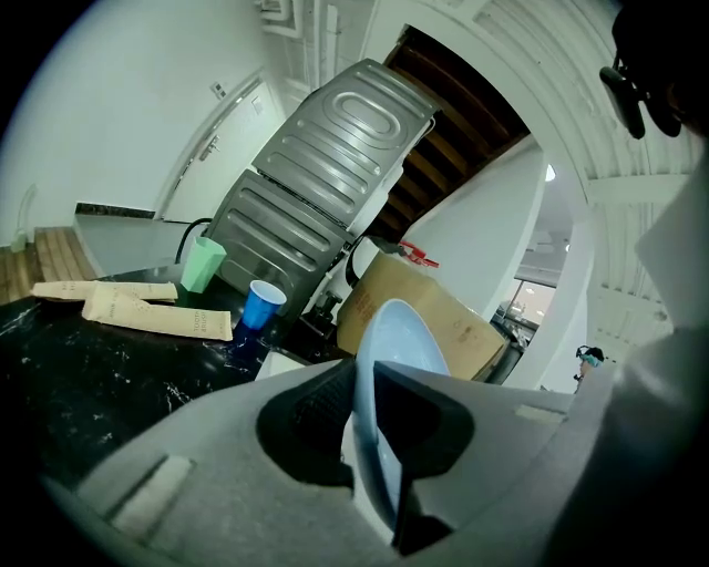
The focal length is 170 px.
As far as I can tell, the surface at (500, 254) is 0.825 metres from the camera.
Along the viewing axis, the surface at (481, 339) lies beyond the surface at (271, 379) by 0.426 metres.
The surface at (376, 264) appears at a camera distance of 0.813 metres.
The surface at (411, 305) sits 0.440 metres from the camera.
